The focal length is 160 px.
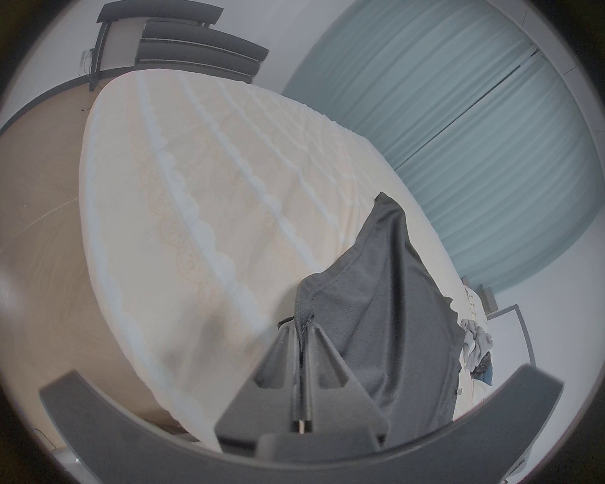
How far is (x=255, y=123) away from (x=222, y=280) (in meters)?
0.247

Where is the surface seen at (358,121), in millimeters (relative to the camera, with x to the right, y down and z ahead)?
(544, -1148, 1292)

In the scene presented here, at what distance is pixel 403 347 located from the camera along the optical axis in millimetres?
163

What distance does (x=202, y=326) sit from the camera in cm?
8.5

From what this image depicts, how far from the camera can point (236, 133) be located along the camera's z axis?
18.5 cm

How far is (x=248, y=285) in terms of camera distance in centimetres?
11.4

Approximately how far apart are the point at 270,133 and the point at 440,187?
1548 mm

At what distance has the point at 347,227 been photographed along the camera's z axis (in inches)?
8.52

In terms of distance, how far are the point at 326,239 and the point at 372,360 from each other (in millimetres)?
138

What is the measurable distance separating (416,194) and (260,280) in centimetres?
162.2

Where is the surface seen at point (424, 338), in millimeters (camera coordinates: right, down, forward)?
(213, 168, 215)

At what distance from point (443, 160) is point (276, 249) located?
5.362ft

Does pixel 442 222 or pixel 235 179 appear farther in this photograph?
pixel 442 222

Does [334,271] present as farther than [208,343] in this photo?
Yes

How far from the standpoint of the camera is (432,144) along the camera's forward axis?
100.3 centimetres

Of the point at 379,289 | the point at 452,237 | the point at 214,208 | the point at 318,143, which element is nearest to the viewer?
the point at 214,208

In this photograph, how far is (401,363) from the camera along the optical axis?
0.149m

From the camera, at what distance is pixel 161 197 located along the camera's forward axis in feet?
0.333

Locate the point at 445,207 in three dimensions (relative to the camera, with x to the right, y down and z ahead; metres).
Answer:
(1.265, -0.301, 1.133)

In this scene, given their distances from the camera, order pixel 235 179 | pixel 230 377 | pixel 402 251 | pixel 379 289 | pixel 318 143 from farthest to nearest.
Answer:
1. pixel 318 143
2. pixel 402 251
3. pixel 379 289
4. pixel 235 179
5. pixel 230 377

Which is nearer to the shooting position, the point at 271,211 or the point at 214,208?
the point at 214,208

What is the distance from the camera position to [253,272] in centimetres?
12.0

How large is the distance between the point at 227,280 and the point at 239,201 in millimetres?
74
